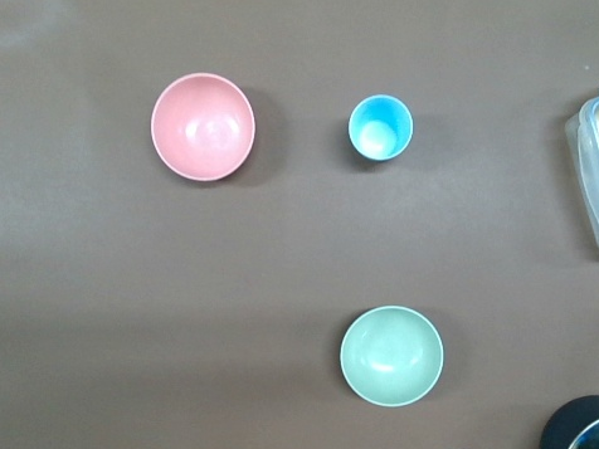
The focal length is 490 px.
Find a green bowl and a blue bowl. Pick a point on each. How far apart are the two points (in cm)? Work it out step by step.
Green bowl: pixel (391, 349), depth ≈ 68.4 cm
Blue bowl: pixel (380, 121), depth ≈ 64.8 cm
Gap in the image plane ≈ 30.9 cm
Depth gap = 68.4 - 64.8 = 3.6 cm
Total distance = √(gap in the image plane² + depth gap²) = √(30.9² + 3.6²) = 31.1 cm
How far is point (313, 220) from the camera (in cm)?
67.5
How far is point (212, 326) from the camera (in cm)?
69.6
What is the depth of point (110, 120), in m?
0.673
